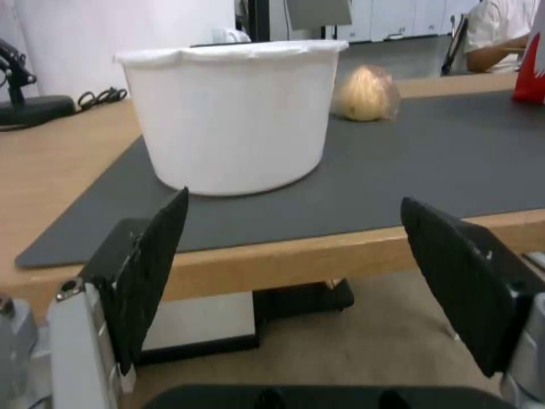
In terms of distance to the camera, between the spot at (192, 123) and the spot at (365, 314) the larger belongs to the spot at (365, 314).
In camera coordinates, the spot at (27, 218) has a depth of 254 mm.
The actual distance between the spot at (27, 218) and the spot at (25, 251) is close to 67 mm.
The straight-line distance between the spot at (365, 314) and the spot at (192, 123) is 1171 mm.
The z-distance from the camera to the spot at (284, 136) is 244 mm.
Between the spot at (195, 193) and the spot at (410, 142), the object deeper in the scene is the spot at (410, 142).
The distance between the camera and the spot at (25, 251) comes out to 205 mm.
